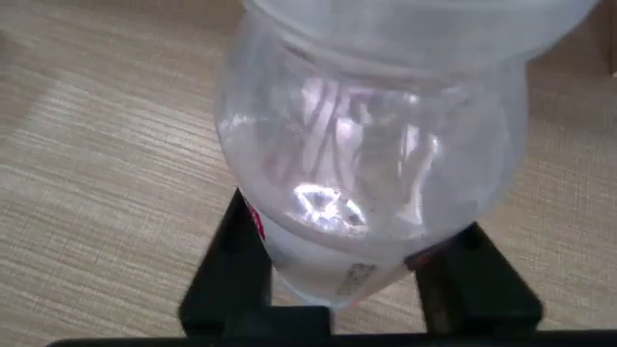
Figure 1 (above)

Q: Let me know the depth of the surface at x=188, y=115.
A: Maybe 231 mm.
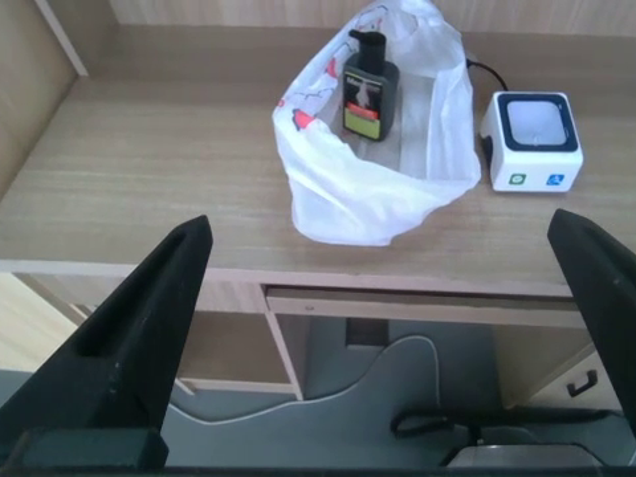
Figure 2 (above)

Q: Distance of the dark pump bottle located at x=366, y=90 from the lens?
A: Maybe 536 mm.
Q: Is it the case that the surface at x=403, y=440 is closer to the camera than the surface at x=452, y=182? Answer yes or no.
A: no
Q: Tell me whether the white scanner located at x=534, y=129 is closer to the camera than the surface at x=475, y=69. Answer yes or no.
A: yes
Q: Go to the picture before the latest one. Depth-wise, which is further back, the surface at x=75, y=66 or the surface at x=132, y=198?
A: The more distant is the surface at x=75, y=66.
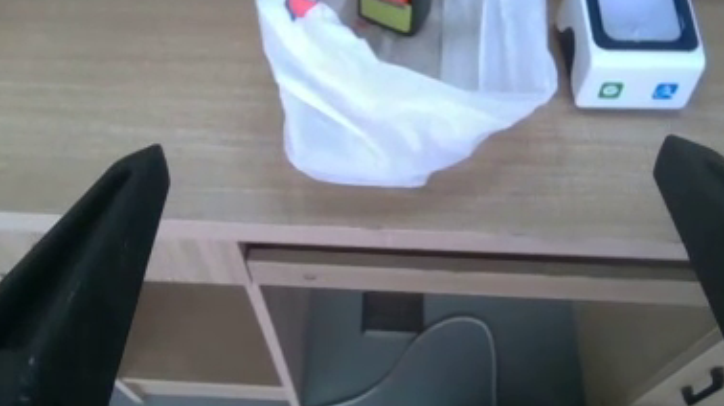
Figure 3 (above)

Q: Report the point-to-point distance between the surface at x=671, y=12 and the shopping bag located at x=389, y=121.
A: Best guess: 270 mm.
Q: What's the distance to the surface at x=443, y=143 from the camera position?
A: Around 469 mm.
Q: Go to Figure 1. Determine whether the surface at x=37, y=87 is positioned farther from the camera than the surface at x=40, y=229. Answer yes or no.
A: yes
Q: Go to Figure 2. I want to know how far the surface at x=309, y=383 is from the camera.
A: Around 1120 mm.
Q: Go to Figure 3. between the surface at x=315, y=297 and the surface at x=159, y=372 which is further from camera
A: Farther: the surface at x=315, y=297
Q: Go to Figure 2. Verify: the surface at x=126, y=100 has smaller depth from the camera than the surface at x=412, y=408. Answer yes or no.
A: yes
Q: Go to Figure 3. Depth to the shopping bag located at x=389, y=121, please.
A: Roughly 447 mm from the viewpoint.
